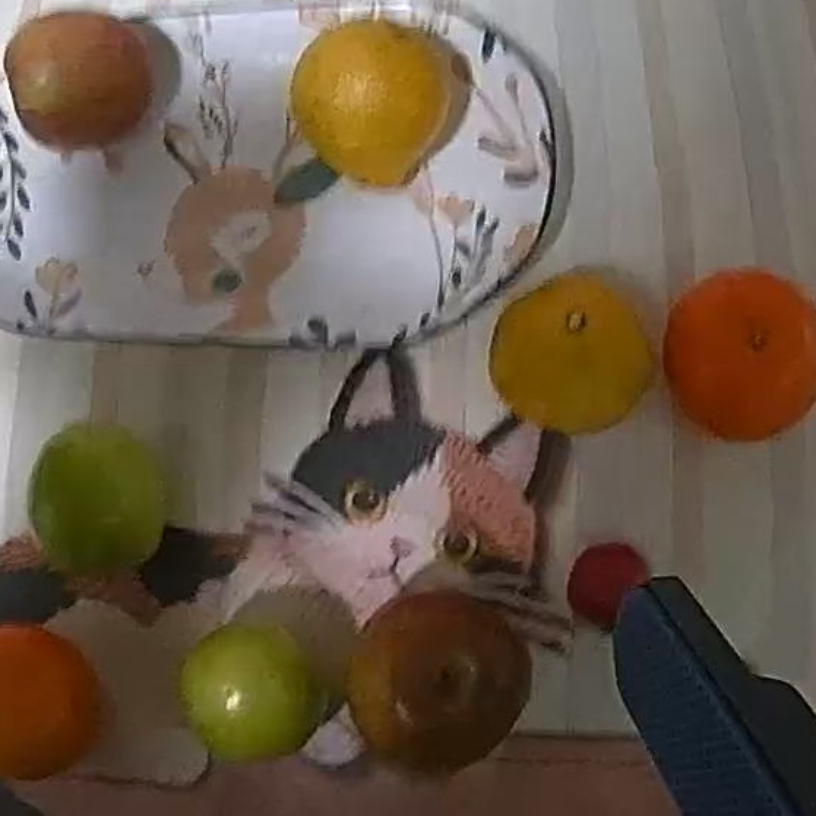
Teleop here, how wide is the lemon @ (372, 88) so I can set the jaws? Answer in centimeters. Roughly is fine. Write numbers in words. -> six centimetres
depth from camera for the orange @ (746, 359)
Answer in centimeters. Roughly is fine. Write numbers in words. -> twenty-eight centimetres
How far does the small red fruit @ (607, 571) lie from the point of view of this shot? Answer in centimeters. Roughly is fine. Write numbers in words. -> thirty centimetres
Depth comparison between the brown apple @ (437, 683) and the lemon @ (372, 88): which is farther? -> the lemon
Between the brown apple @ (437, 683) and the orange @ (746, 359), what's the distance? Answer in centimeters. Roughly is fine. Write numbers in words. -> fifteen centimetres
